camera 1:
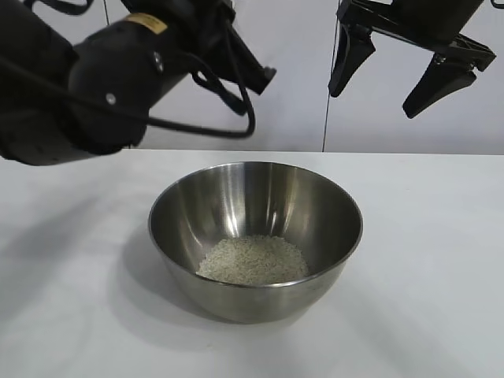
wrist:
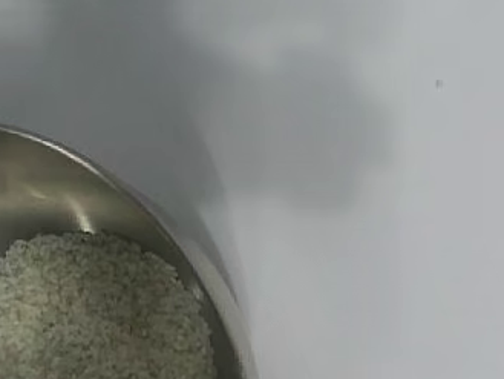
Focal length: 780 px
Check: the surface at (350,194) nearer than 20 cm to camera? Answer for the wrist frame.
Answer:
no
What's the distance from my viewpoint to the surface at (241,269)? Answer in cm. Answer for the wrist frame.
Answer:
28.7 cm
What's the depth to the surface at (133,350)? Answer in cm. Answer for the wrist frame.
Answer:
28.6 cm
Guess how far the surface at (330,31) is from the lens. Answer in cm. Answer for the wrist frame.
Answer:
28.4 cm
